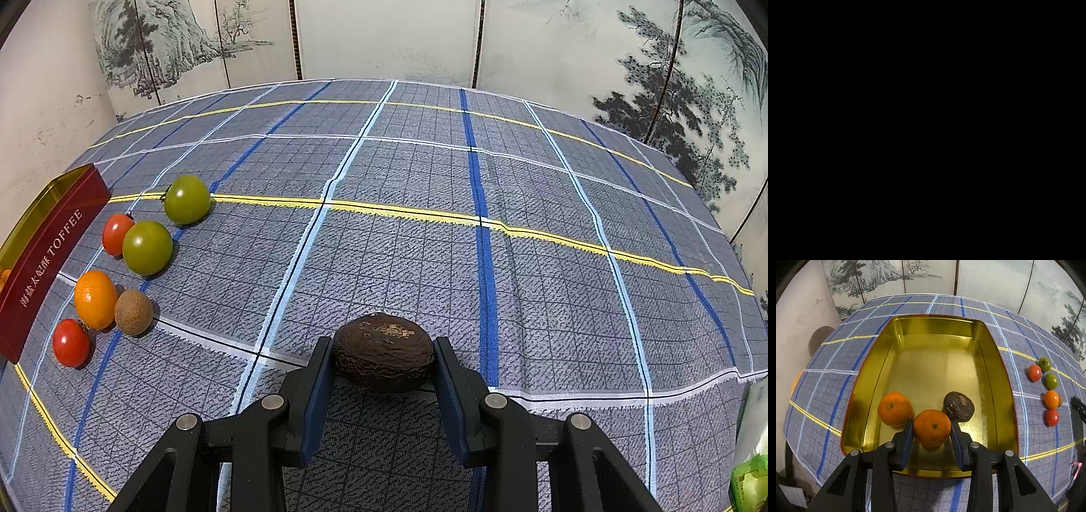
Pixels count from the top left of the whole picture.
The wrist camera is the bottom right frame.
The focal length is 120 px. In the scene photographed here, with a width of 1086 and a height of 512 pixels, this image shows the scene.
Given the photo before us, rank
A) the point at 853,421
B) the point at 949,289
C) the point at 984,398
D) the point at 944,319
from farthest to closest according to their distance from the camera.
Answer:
the point at 949,289 → the point at 944,319 → the point at 984,398 → the point at 853,421

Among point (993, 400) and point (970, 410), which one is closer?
point (970, 410)

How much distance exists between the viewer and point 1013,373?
0.18 m

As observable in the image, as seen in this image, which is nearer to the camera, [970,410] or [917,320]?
[970,410]

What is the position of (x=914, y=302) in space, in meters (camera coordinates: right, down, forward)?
(-0.060, -0.316, 0.336)

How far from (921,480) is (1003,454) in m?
0.10

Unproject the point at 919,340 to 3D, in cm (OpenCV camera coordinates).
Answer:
(-2.4, -10.0, 21.8)

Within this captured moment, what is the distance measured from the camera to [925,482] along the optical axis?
109mm

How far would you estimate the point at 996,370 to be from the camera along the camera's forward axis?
151 millimetres

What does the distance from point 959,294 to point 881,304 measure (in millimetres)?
565

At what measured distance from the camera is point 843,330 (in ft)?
0.90

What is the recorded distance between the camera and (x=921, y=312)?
28.9 cm

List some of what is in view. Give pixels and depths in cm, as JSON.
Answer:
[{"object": "round orange mandarin", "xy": [932, 428], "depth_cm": 10.5}, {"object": "gold-lined toffee tin", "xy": [996, 360], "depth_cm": 14.7}]

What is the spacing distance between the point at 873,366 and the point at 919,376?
0.235 feet

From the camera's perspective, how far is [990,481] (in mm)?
43

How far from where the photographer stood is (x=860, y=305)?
0.89m

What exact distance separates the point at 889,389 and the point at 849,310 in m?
1.55

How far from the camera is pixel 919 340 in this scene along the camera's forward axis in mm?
218
